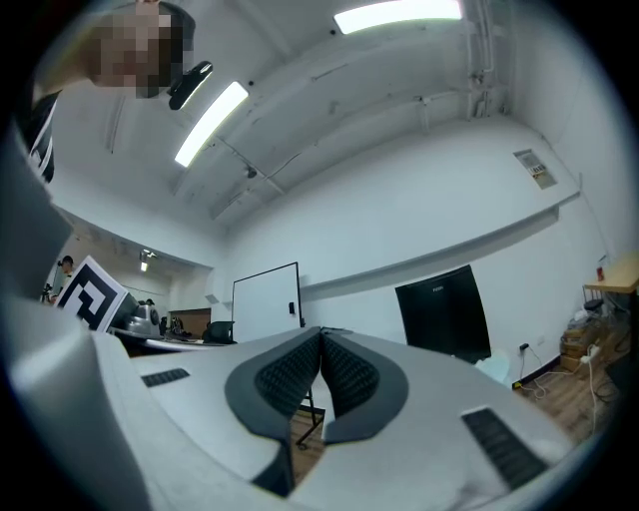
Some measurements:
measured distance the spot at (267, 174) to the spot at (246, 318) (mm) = 2057
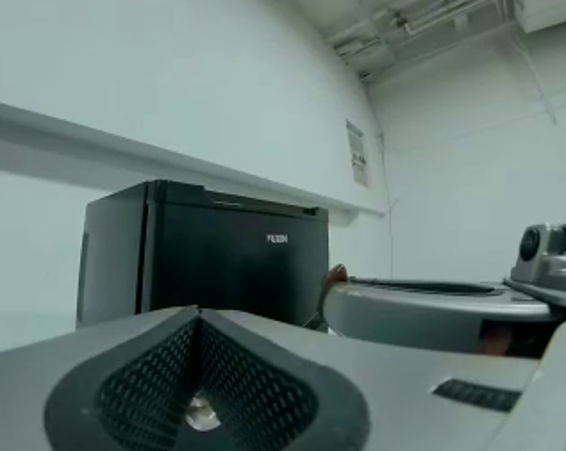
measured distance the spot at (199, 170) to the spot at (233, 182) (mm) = 215
